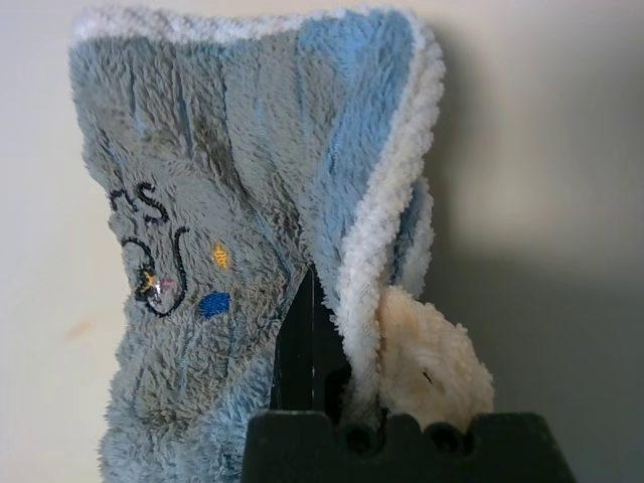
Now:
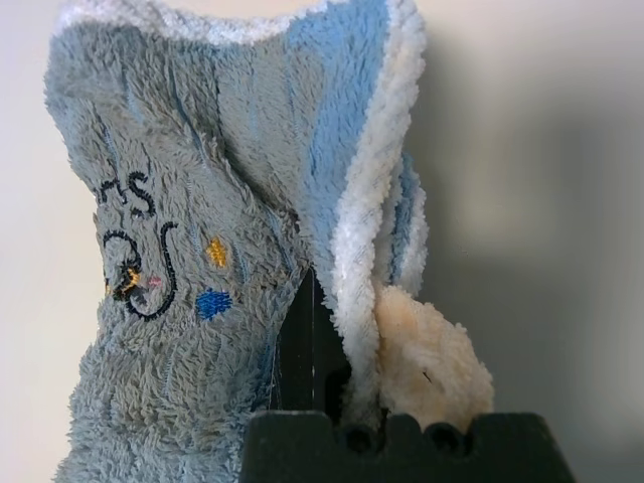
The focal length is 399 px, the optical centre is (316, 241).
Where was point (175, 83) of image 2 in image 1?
moved
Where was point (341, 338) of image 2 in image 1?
moved
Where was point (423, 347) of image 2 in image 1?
moved
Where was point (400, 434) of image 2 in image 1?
on the gripper
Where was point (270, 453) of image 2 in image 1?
on the gripper
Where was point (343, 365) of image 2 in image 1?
on the gripper
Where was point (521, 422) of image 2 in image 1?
on the gripper
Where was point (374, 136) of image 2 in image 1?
moved
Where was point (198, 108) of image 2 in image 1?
moved
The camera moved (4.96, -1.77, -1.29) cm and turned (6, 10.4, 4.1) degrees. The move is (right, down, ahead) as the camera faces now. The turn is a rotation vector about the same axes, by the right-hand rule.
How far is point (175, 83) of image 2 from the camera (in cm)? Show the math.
In image 1: it moved, so can't triangulate
Estimated depth ≈ 12.4 cm
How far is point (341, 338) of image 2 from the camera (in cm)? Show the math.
In image 1: it moved, so can't triangulate
Estimated depth ≈ 8.8 cm
